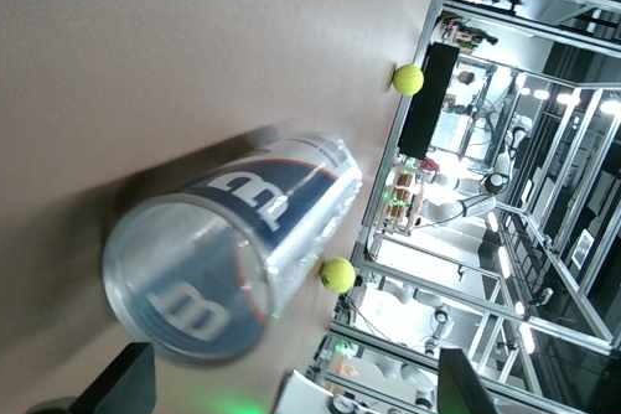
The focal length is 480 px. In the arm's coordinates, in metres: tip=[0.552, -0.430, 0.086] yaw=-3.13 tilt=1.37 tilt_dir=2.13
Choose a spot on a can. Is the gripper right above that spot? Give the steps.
Can: pixel (232, 251)
Where the gripper would land: (65, 282)
Gap right in the image ≈ 0.048 m
Gap up in the image ≈ -0.052 m, ignoring height (the point only appears above the landing spot because of the viewpoint)
Image right, in the arm's axes = (cos(yaw), sin(yaw)) = (cos(-3.13), sin(-3.13)) = (-1.000, -0.012)
Image up, in the arm's axes = (-sin(yaw), cos(yaw)) = (0.012, -1.000)
Move = gap right · image right + gap up · image up = 0.048 · (-1.000, -0.012) + (-0.052) · (0.012, -1.000) = (-0.049, 0.051) m
Goal = tip + move = (0.552, -0.430) + (-0.049, 0.051) = (0.503, -0.379) m
Distance to move = √((-0.049)² + 0.051²) = 0.071 m
Lined up (within 0.02 m)? 0.071 ≥ 0.02, so no
